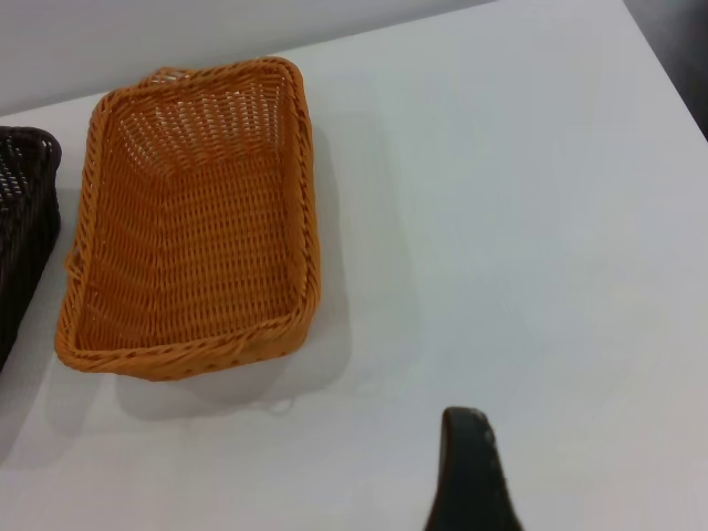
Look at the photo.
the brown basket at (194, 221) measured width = 18.8 centimeters
